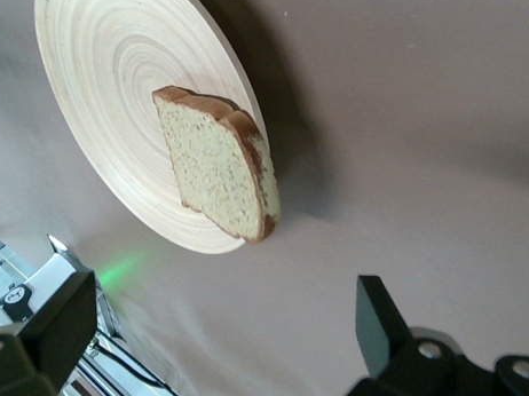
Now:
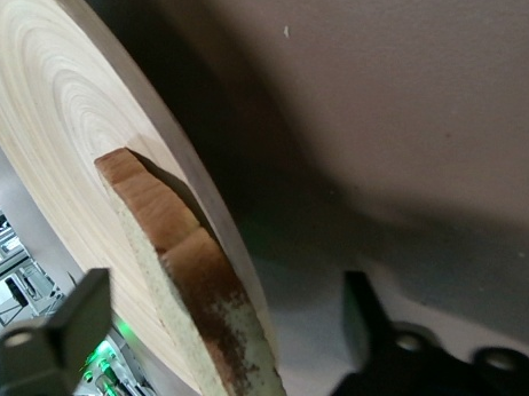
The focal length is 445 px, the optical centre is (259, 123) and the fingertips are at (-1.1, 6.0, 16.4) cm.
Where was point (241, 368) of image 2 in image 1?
[259, 168]
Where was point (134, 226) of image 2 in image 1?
[194, 116]
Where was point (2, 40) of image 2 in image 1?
[85, 15]
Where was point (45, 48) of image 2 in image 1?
[123, 21]
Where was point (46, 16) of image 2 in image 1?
[138, 0]
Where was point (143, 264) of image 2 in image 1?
[186, 152]
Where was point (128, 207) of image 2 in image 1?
[190, 107]
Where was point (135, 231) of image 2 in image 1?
[193, 119]
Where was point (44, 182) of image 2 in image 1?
[85, 122]
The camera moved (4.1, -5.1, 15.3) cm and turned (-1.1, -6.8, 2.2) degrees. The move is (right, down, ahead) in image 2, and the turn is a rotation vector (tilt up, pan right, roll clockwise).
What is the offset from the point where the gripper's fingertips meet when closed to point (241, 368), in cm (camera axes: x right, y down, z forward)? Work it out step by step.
Same point in image 1: (259, 168)
Lens distortion: small
Corrected for the turn = (259, 168) rotated by (1.1, 6.8, -2.2) degrees = (314, 159)
Parallax in y = 159 - 368 = -209 px
Pixels from centre = 159 - 123 = 36 px
Depth = (focal length × move down - pixels from centre × move ahead) / parallax = (445 × (-5.1) - 36 × 15.3) / (-209) = (-2269.5 - 550.8) / (-209) = -2820.3 / (-209) = 13.5 cm
Right of the camera = (x - centre x) × depth / focal length = (241 - 259) × 13.5 / 445 = -0.5 cm
Down from the camera = (y - centre y) × depth / focal length = (368 - 123) × 13.5 / 445 = 7.4 cm
Offset = (right, down, depth) - fingertips = (-0.5, 7.4, 13.5) - (-1.1, 6.0, 16.4) = (0.6, 1.4, -2.9) cm
Between the fingers? maybe
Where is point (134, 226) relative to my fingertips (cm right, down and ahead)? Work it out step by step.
Same point in image 1: (194, 116)
Lens distortion: small
Corrected for the turn = (194, 116) rotated by (1.1, 6.8, -2.2) degrees = (247, 109)
Parallax in y = 109 - 226 = -117 px
Pixels from centre = 109 - 123 = -14 px
Depth = (focal length × move down - pixels from centre × move ahead) / parallax = (445 × (-5.1) - (-14) × 15.3) / (-117) = (-2269.5 - (-214.2)) / (-117) = -2055.3 / (-117) = 17.6 cm
Right of the camera = (x - centre x) × depth / focal length = (134 - 259) × 17.6 / 445 = -4.9 cm
Down from the camera = (y - centre y) × depth / focal length = (226 - 123) × 17.6 / 445 = 4.1 cm
Offset = (right, down, depth) - fingertips = (-4.9, 4.1, 17.6) - (-1.1, 6.0, 16.4) = (-3.8, -1.9, 1.2) cm
Between the fingers? maybe
